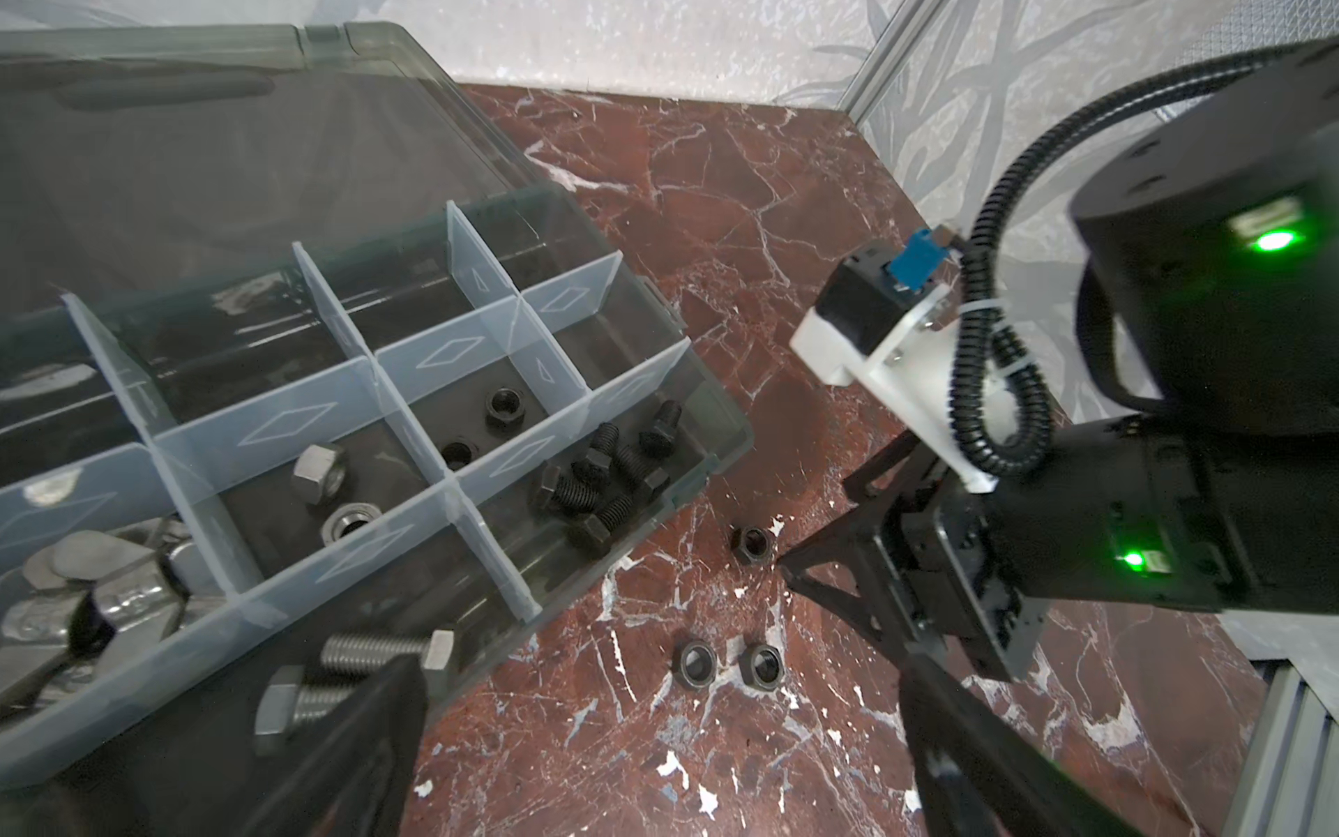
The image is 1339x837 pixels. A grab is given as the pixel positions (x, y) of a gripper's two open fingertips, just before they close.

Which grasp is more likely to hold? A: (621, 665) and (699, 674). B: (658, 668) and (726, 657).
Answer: B

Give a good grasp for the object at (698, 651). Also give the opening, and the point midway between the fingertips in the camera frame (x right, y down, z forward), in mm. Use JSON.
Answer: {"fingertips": [[689, 619], [698, 714]], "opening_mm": 42, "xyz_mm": [14, 122, 247]}

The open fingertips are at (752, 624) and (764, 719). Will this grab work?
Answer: No

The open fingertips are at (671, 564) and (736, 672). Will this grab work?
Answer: No

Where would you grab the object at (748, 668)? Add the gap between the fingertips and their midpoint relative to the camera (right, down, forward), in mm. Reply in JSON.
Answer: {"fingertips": [[723, 614], [794, 723]], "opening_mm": 63, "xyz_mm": [50, 129, 258]}

